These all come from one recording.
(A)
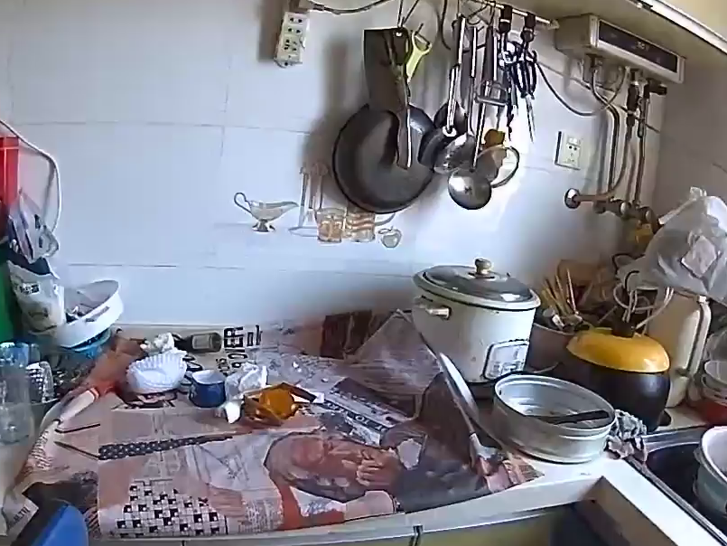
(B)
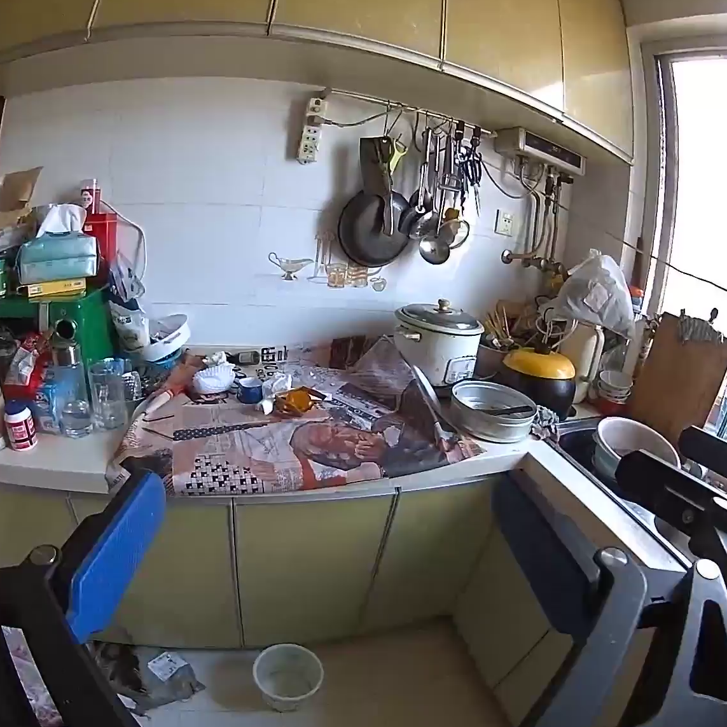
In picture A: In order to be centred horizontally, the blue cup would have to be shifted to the right.
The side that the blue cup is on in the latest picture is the left.
